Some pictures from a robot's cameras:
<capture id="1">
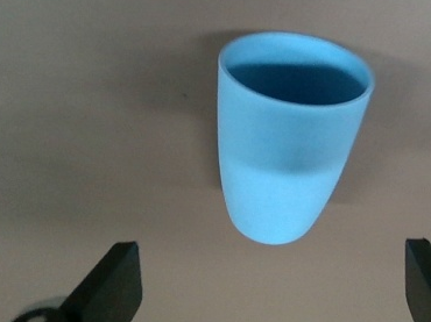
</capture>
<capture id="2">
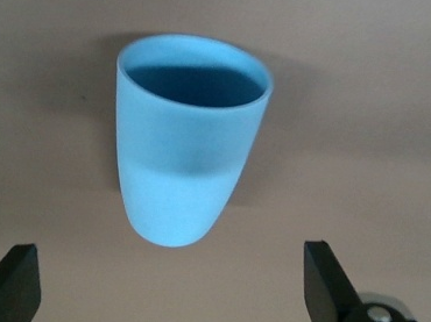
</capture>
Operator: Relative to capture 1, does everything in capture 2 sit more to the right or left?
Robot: left
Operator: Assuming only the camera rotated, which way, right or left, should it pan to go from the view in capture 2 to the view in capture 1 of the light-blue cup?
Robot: left
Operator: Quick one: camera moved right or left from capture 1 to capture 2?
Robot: right
